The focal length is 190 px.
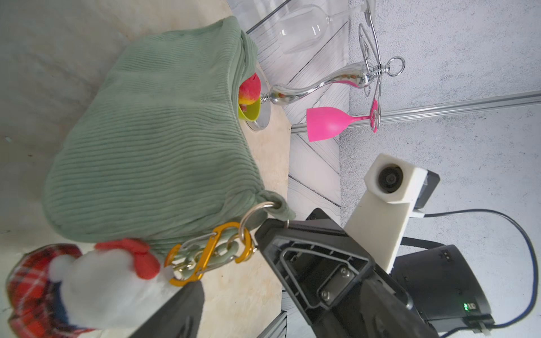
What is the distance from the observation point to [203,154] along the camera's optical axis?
0.135 meters

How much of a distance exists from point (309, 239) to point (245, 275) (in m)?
0.400

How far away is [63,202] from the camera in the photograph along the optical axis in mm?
127

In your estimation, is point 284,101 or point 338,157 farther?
point 338,157

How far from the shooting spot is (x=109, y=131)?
14.4 cm

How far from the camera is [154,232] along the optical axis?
0.126 m

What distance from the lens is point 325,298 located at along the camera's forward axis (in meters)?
0.130

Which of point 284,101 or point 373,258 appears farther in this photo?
point 284,101

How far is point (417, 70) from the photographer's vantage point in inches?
22.86

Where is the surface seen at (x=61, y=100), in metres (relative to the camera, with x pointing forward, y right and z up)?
(0.168, -0.190, 0.065)

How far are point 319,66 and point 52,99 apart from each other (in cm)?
58.4

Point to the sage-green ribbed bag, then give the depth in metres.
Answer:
[158,146], 0.139 metres

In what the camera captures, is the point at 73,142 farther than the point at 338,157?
No

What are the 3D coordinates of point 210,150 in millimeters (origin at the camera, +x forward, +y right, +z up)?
(135, -48, 19)

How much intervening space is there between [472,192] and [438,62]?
1.344ft

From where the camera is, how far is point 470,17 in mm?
439

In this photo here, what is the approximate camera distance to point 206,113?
0.149 meters

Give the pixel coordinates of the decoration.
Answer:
(96,280)

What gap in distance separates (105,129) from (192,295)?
0.451ft
